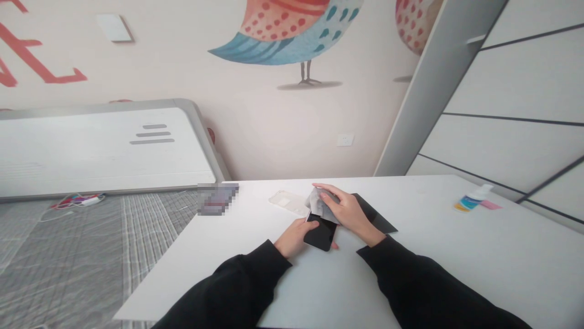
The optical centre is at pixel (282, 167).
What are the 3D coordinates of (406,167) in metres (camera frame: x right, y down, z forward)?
(0.688, 0.002, 0.804)

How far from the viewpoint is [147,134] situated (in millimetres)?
662

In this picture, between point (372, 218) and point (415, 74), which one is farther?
point (415, 74)

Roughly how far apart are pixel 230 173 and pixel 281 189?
0.569m

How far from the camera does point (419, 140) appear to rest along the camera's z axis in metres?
0.707

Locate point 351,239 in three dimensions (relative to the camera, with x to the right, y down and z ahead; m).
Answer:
(0.159, 0.226, 0.338)

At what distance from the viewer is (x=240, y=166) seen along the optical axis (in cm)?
94.2

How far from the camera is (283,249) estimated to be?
0.248 meters

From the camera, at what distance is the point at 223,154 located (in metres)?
0.877

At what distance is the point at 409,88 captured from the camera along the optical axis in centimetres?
68.0

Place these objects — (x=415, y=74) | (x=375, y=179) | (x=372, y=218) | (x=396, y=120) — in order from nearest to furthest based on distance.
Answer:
(x=372, y=218) → (x=375, y=179) → (x=415, y=74) → (x=396, y=120)

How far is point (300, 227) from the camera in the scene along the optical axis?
10.58 inches

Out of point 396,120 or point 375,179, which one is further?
point 396,120

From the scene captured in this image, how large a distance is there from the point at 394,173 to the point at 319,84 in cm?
78.4

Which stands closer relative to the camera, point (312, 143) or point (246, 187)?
point (246, 187)

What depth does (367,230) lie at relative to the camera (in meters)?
0.262

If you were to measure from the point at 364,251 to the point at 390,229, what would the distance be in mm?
126

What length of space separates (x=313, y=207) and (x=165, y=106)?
2.524ft

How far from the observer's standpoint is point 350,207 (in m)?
0.282

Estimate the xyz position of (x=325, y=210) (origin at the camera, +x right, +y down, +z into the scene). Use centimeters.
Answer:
(9.3, 12.5, 31.4)

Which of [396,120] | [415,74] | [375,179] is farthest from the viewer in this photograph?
[396,120]

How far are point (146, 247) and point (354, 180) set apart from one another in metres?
0.835

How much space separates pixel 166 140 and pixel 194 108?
0.769 ft
